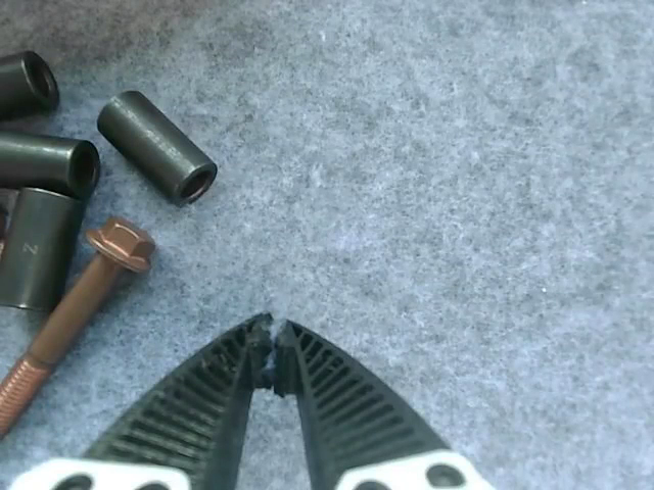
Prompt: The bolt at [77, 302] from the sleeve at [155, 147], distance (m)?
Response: Around 0.048 metres

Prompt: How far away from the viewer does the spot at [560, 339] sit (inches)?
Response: Around 5.4 inches

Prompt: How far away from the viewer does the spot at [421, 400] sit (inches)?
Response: Around 5.3 inches

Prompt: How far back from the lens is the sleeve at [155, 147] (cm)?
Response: Around 13.4 centimetres

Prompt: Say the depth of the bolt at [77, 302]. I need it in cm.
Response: Around 12.7 centimetres

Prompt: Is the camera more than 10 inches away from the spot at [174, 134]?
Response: Nope

